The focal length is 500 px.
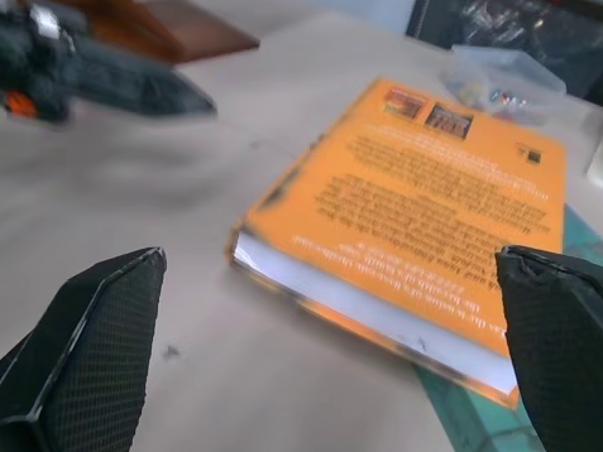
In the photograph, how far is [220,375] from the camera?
245 millimetres

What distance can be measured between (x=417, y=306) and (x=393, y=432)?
6.2 centimetres

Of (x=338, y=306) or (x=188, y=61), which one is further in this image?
(x=188, y=61)

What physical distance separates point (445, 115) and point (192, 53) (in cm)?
27.1

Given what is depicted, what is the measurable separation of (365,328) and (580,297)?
177mm

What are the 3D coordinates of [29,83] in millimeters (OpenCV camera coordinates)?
(-136, -71, 242)

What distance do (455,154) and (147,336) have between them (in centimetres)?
28.6

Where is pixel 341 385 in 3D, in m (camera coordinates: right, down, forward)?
(0.020, 0.080, 0.254)

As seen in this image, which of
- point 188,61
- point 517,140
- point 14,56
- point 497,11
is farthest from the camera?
point 497,11

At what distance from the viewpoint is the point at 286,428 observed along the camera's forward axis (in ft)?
0.753

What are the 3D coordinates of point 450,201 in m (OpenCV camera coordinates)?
(0.088, -0.015, 0.297)

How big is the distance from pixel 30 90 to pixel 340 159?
0.570 ft

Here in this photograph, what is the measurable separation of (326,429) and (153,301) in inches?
6.43

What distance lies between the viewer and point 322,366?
261 mm

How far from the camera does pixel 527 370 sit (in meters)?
0.090

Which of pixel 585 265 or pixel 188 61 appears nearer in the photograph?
pixel 585 265

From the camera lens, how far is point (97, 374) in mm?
69

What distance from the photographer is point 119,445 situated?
0.252ft

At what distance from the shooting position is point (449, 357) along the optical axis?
9.38 inches

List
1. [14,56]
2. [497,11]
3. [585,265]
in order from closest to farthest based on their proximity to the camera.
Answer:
[585,265] < [14,56] < [497,11]

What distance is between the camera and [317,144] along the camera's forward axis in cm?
31.3

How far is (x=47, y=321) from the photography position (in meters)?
0.068

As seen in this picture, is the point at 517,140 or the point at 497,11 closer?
the point at 517,140
